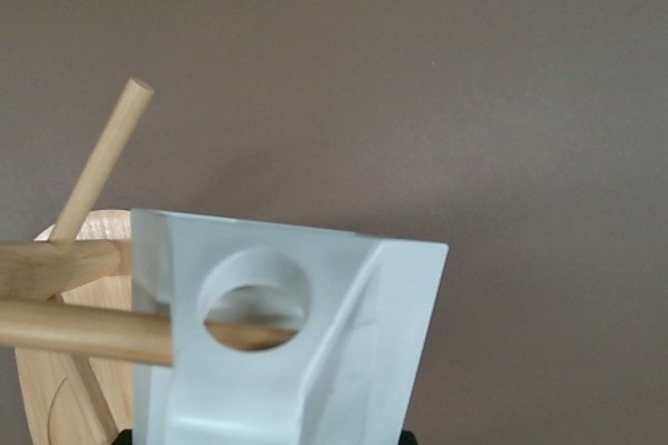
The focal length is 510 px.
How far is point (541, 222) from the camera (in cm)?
41.0
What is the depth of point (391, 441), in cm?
15.5
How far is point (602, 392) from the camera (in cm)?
43.1
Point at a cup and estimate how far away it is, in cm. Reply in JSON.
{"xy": [273, 443], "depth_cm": 11.4}
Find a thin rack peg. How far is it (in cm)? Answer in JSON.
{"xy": [42, 326], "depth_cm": 9.9}
